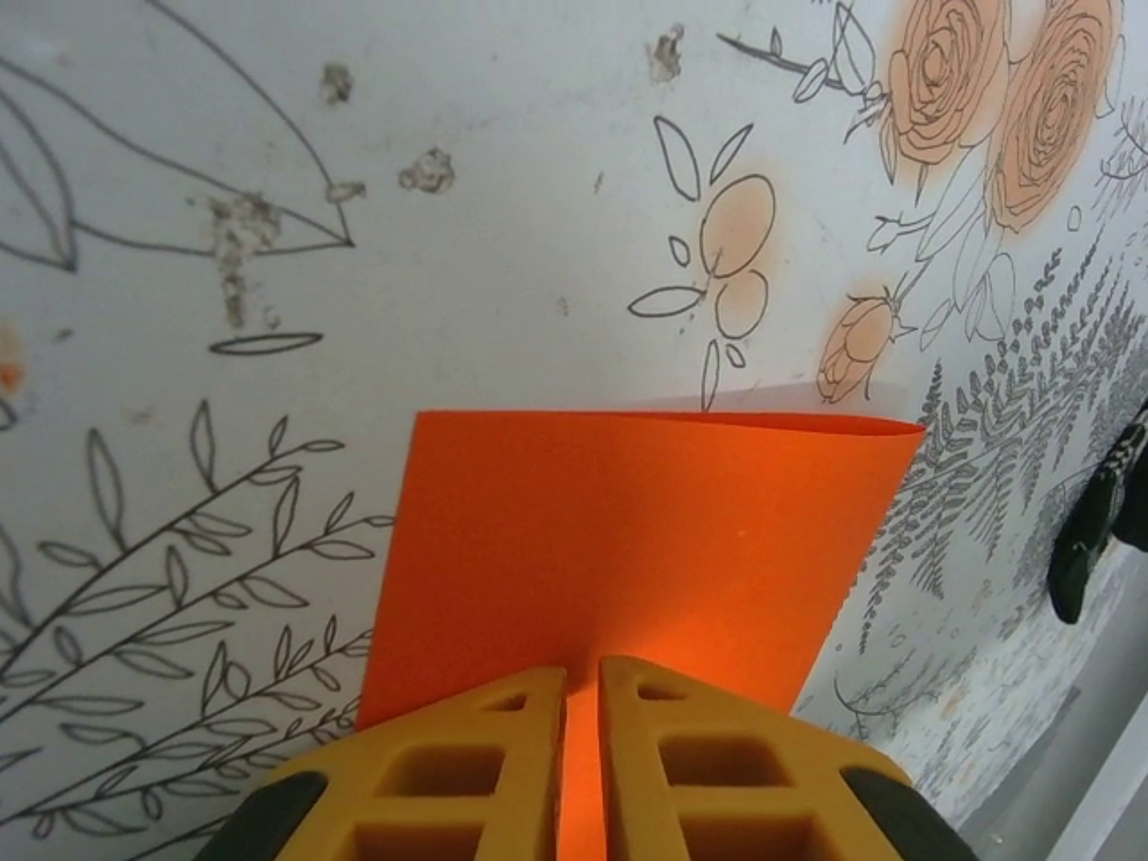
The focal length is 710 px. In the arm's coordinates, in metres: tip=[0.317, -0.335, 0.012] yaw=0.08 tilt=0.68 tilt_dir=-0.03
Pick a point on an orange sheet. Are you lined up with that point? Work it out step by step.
Orange sheet: at (687, 542)
Going straight down, the gripper lands at: (568, 682)
Gap right in the picture ≈ 0.019 m
Gap up in the picture ≈ 0.016 m
Picture right, in the arm's axes = (cos(yaw), sin(yaw)) = (cos(0.08), sin(0.08)) = (0.997, 0.080)
Picture up, in the arm's axes = (-sin(yaw), cos(yaw)) = (-0.080, 0.997)
Move = gap right × picture right + gap up × picture up = 0.019 × (0.997, 0.080) + 0.016 × (-0.080, 0.997) = (0.018, 0.017) m
Target = tip + move = (0.317, -0.335) + (0.018, 0.017) = (0.335, -0.318) m
Length of the move = √(0.018² + 0.017²) = 0.025 m
Lined up (within 0.02 m)? 0.025 ≥ 0.02, so no
